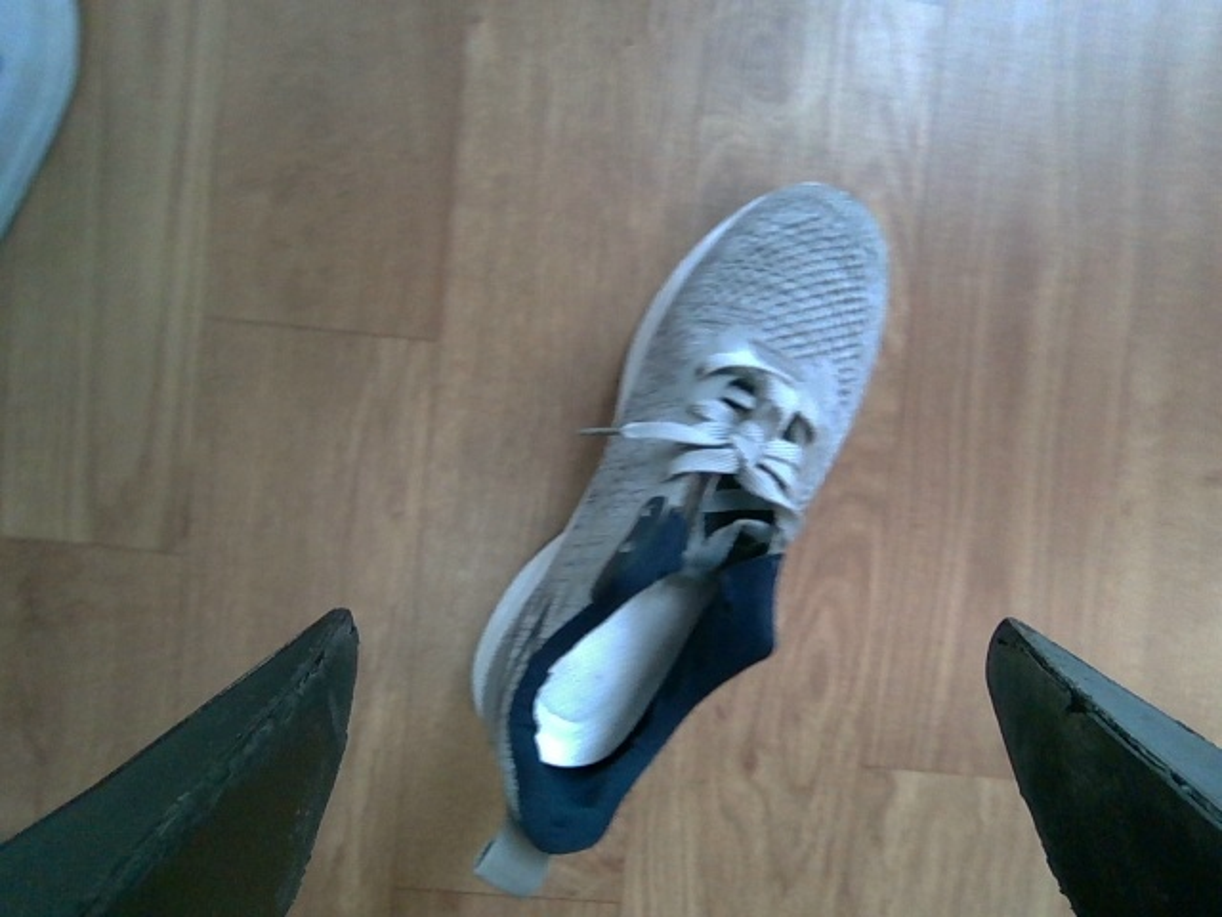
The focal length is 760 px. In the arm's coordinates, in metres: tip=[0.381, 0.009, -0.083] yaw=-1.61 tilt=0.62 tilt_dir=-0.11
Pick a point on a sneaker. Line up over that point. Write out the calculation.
Sneaker: at (697, 497)
Going straight down, the gripper lands at: (611, 582)
Error right in the picture: about 0.028 m
Error up in the picture: about 0.027 m
Picture right, in the arm's axes = (cos(yaw), sin(yaw)) = (cos(-1.61), sin(-1.61)) = (-0.039, -0.999)
Picture up, in the arm's axes = (-sin(yaw), cos(yaw)) = (0.999, -0.039)
Move = error right * picture right + error up * picture up = 0.028 * (-0.039, -0.999) + 0.027 * (0.999, -0.039) = (0.026, -0.029) m
Target = tip + move = (0.381, 0.009) + (0.026, -0.029) = (0.407, -0.020) m
Length of the move = sqrt(0.026^2 + (-0.029)^2) = 0.039 m
Lined up already (within 0.02 m)? 0.039 >= 0.02, so no
